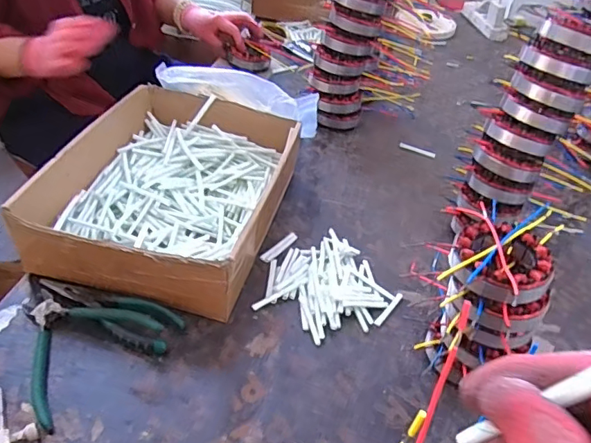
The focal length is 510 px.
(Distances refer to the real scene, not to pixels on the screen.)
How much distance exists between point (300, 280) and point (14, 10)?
69.1 centimetres

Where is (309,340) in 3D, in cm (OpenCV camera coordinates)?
(1.5, 12.6, 54.0)

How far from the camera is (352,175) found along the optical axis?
78.5 centimetres

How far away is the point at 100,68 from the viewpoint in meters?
1.017

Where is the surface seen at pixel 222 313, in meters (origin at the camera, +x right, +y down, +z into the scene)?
(-0.077, 0.097, 0.541)

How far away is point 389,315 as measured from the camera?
574mm

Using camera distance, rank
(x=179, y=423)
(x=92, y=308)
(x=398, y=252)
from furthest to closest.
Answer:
(x=398, y=252)
(x=92, y=308)
(x=179, y=423)

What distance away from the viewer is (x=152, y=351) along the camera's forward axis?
508mm

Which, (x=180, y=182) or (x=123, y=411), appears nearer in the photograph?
(x=123, y=411)

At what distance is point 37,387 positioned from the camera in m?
0.472

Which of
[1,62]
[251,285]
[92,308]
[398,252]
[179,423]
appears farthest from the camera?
[1,62]

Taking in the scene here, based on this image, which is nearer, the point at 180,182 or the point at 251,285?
the point at 251,285

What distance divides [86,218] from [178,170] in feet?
0.462

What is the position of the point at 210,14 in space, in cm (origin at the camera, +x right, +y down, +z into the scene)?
(-16.7, -40.9, 101.6)

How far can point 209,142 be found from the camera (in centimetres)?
73.2

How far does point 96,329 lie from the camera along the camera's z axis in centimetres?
52.0

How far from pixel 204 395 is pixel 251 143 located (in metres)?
0.382

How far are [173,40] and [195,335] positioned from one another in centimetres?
96.5

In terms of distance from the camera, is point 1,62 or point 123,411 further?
point 1,62

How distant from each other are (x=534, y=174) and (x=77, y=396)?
22.24 inches

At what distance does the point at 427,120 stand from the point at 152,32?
2.007ft

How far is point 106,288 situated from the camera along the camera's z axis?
1.830 feet

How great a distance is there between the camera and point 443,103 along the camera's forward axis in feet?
3.272
